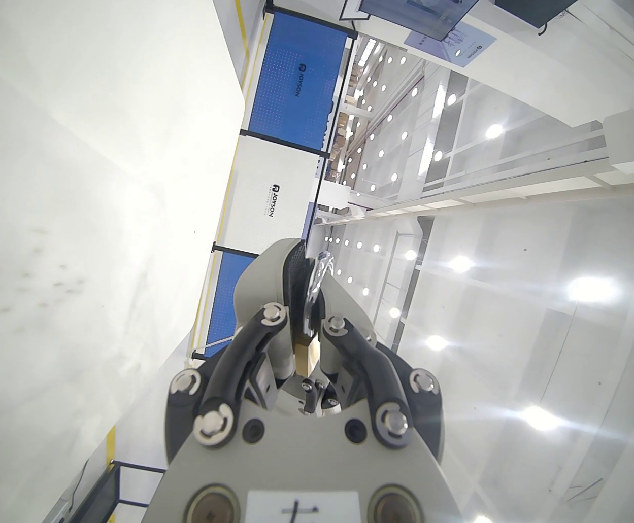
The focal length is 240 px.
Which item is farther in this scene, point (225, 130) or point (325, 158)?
point (325, 158)

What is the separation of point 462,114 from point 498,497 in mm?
11501

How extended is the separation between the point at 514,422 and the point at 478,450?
1.28 m

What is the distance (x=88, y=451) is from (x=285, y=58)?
350.3 centimetres

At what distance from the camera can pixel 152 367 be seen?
0.41 meters

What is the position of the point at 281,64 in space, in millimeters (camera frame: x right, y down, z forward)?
(-397, -2239, 2677)

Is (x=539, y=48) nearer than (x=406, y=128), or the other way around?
(x=539, y=48)

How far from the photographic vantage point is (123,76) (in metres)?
0.18

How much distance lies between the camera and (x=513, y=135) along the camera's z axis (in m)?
6.67

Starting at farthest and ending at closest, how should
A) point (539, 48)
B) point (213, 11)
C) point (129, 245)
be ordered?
1. point (539, 48)
2. point (213, 11)
3. point (129, 245)

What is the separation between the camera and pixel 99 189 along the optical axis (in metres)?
0.19

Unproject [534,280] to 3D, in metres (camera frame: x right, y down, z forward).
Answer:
(5.538, 0.478, 6.038)

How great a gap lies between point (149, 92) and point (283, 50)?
329.9 centimetres

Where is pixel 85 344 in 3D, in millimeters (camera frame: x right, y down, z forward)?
(-226, 81, 217)

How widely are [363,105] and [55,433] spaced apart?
43.429ft

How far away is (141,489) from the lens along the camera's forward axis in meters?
2.21

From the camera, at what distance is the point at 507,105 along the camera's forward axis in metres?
6.93

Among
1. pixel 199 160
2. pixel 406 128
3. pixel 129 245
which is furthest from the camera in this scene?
pixel 406 128

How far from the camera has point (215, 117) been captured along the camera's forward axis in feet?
1.33

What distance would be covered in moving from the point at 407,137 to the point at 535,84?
813.0 centimetres

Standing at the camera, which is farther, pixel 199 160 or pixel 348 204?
pixel 348 204

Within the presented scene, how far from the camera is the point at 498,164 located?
7.02 m

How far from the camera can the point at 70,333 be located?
195 mm
